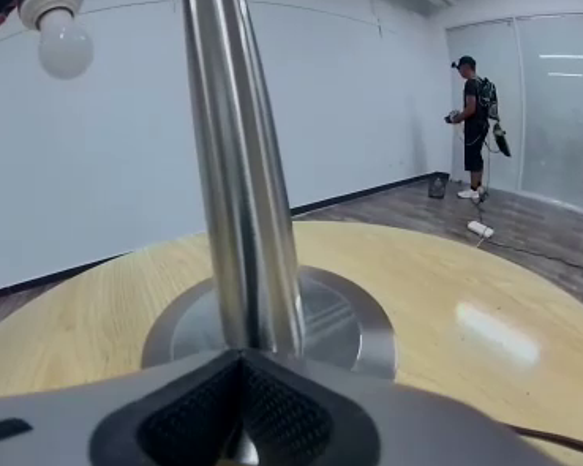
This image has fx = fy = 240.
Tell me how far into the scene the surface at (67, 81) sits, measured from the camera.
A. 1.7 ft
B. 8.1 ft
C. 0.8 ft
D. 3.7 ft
D

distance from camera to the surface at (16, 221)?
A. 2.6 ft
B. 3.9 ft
B

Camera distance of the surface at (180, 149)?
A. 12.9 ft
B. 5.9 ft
B

